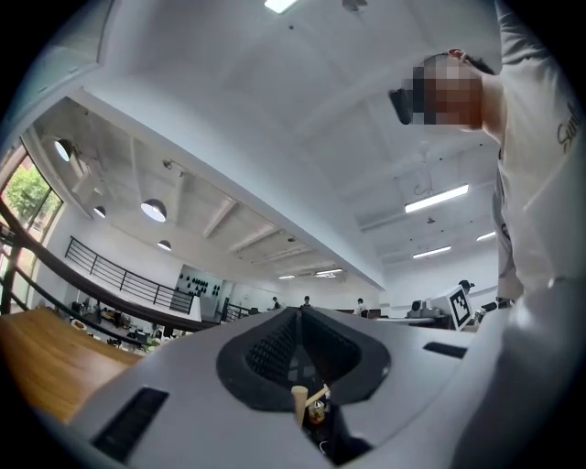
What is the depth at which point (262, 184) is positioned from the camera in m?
1.43

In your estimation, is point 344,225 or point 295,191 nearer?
point 295,191

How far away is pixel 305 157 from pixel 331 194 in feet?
3.21

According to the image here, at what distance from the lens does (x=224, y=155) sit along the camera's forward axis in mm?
1165

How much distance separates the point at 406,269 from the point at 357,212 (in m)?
3.46

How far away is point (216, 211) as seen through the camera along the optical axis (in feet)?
14.05

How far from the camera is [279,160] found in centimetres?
185.2

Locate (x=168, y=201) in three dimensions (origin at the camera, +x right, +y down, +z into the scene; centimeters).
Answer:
(-443.0, -117.9, 373.9)

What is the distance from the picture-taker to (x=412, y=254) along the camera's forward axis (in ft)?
13.88

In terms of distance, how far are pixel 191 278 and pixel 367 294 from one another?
27.363ft

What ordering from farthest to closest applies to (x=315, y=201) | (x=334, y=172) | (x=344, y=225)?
1. (x=344, y=225)
2. (x=334, y=172)
3. (x=315, y=201)

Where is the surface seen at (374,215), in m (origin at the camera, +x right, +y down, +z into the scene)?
(2.110, -0.526, 3.317)

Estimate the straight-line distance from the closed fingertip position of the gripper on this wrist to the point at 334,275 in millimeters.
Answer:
6157

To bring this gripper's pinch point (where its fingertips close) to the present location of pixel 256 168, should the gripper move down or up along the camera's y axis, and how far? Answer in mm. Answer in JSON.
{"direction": "up", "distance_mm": 826}

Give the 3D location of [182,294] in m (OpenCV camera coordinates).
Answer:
(-5.166, 2.718, 5.029)

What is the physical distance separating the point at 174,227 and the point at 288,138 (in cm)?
597.3

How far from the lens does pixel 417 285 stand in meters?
3.90

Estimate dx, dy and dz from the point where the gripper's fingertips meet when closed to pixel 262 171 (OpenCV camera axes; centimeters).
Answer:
(-38.7, -80.0, 138.9)

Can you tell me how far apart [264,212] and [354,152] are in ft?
6.61

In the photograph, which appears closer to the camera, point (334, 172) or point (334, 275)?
point (334, 172)

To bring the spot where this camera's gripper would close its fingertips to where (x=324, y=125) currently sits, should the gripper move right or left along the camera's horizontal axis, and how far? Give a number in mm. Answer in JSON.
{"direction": "right", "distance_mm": 479}

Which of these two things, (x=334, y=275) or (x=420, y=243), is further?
(x=334, y=275)

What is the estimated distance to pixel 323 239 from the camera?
79.60 inches

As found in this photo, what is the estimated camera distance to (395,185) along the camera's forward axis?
2472 millimetres

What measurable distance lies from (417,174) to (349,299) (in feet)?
16.31

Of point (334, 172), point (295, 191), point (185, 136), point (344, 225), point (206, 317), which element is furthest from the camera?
point (206, 317)

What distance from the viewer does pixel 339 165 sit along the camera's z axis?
96.58 inches
